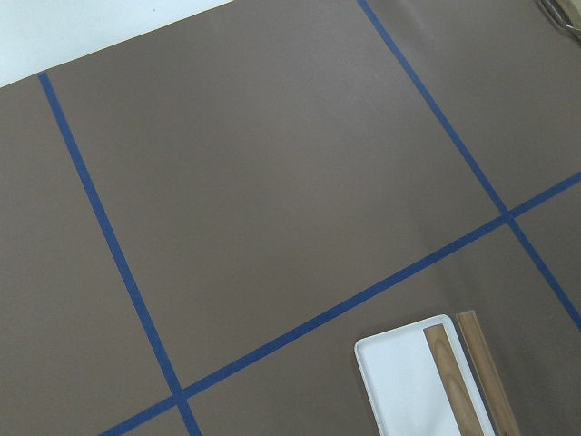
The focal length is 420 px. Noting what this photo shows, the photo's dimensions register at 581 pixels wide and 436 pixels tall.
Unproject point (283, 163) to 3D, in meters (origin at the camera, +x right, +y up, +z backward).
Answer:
(-0.008, 0.065, -0.479)

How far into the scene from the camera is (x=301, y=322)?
43.1 centimetres

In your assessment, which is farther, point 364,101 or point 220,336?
point 364,101

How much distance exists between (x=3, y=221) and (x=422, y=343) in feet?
1.485

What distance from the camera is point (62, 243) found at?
43.7 centimetres

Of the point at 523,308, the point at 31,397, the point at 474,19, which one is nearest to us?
the point at 31,397

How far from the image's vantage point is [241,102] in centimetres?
49.7

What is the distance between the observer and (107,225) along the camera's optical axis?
0.445m

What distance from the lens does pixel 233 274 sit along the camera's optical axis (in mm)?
439

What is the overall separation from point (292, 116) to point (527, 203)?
289 millimetres

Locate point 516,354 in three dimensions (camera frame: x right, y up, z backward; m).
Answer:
(0.233, -0.139, -0.436)

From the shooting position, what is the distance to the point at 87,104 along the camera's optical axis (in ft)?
1.588

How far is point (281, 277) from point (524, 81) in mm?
395

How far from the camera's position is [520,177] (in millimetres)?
494

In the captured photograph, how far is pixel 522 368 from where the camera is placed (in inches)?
17.01

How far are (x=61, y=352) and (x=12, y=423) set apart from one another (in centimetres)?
7.3

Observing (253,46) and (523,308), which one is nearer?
(523,308)

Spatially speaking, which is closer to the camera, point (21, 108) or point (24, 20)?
point (21, 108)

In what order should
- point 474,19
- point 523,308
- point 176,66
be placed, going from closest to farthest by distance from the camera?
point 523,308 < point 176,66 < point 474,19

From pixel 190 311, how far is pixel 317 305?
0.129 m

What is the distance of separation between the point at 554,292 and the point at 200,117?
1.440 feet

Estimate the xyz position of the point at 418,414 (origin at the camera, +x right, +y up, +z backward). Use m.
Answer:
(0.125, -0.189, -0.412)

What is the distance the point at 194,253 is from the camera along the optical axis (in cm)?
44.3
